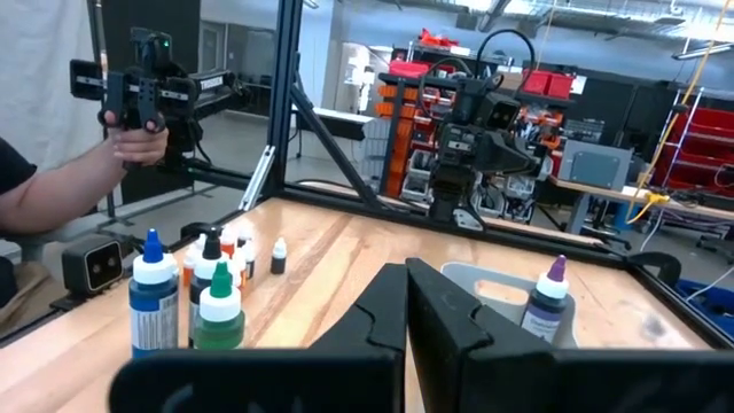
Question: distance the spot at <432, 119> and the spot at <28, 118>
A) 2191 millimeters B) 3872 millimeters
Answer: A

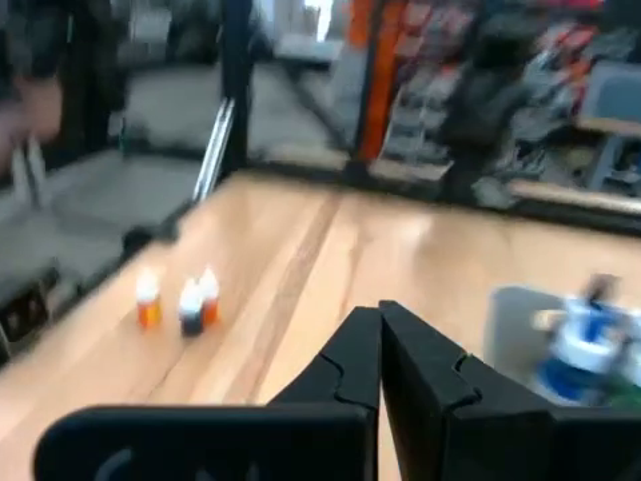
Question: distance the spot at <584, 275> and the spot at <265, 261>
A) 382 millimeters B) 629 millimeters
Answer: A

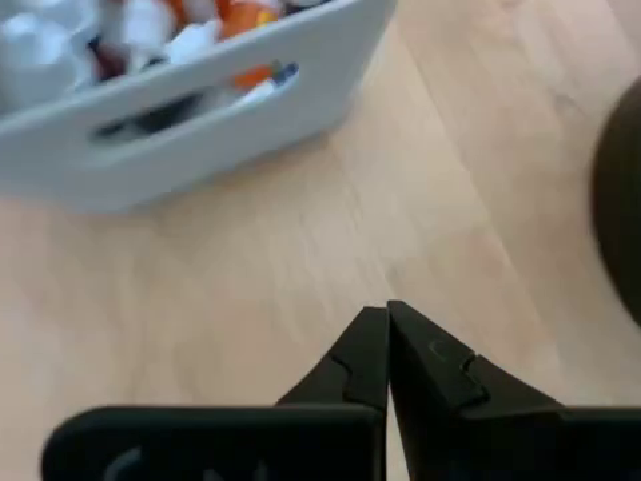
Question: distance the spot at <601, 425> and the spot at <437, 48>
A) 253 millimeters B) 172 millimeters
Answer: B

